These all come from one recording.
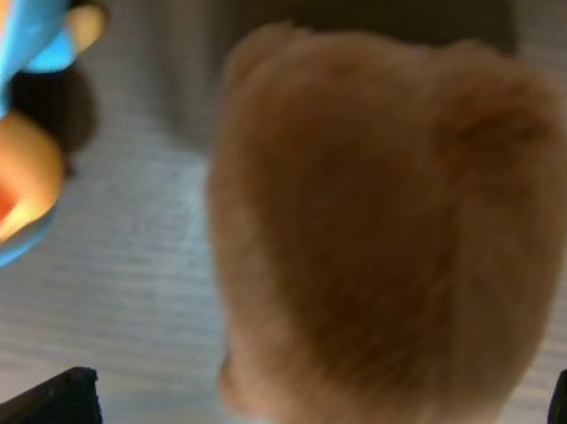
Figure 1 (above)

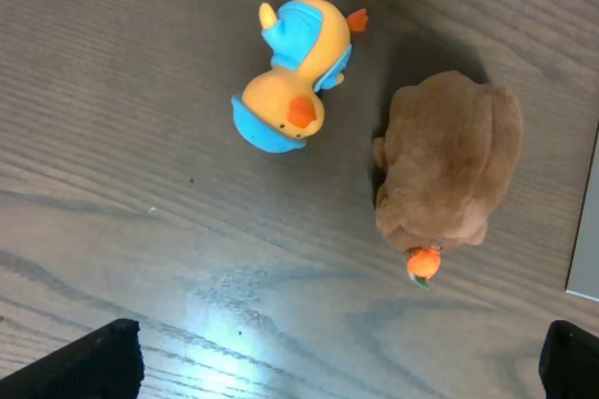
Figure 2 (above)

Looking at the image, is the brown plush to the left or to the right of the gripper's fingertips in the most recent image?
right
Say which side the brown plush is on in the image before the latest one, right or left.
right
